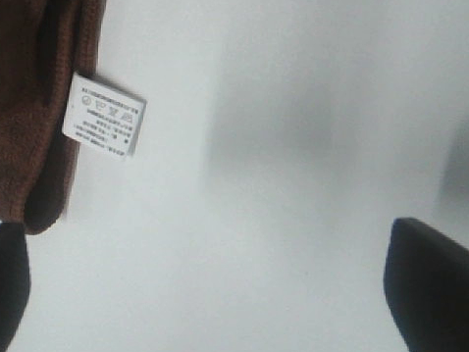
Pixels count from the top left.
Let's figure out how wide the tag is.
1.2 inches.
